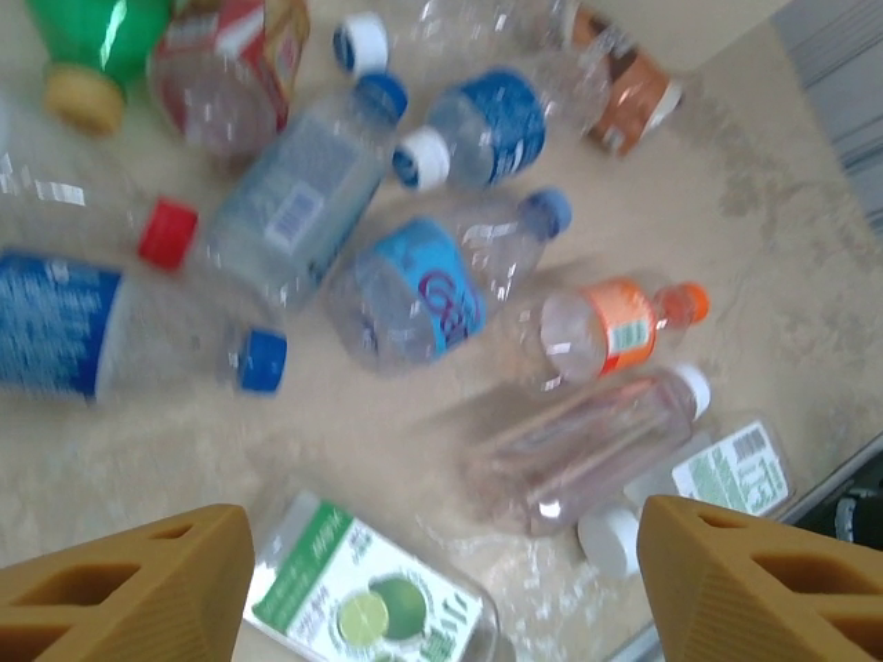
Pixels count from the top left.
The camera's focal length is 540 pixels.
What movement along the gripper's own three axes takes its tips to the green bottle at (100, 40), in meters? left by 0.155, up by 0.083, forward by 0.203
